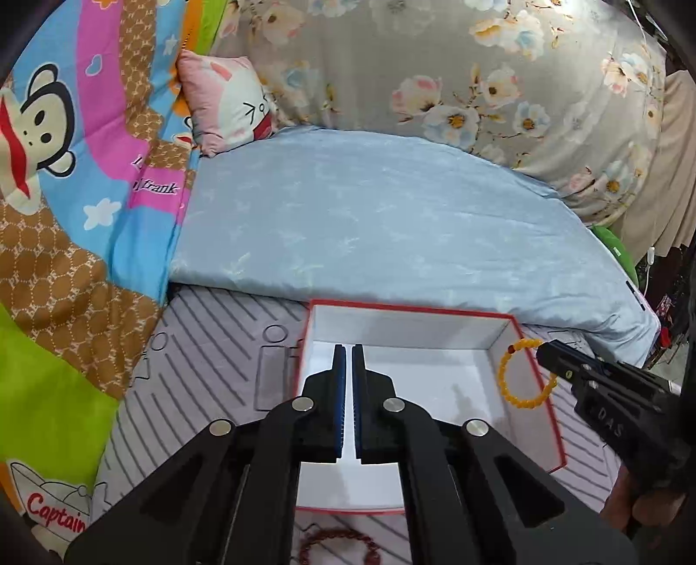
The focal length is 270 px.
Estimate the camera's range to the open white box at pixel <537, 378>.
approx. 20.6 centimetres
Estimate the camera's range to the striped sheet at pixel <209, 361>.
approx. 24.7 centimetres
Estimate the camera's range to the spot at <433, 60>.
approx. 64.5 centimetres
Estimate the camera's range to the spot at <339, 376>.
approx. 9.7 centimetres
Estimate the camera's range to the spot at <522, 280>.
approx. 37.6 centimetres
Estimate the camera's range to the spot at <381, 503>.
approx. 16.7 centimetres
